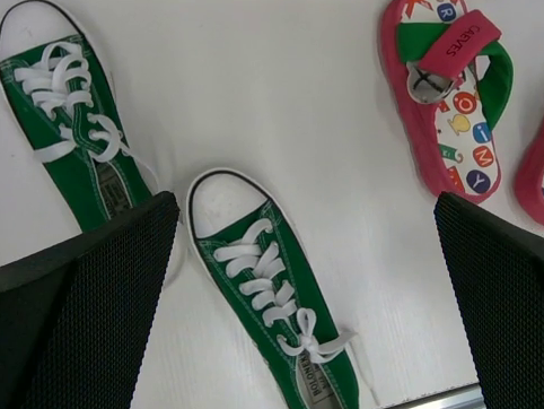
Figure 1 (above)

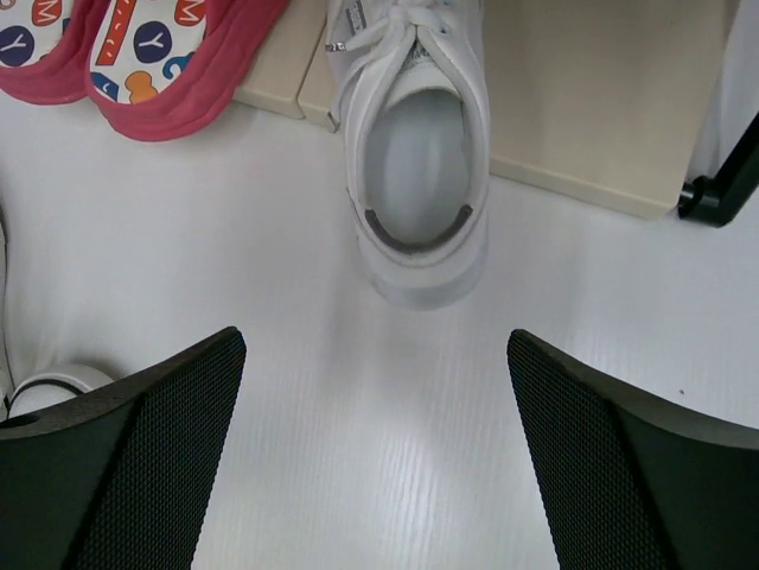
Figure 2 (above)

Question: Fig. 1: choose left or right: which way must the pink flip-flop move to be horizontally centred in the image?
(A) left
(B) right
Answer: (A) left

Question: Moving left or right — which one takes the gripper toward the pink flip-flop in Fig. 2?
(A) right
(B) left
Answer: (B) left

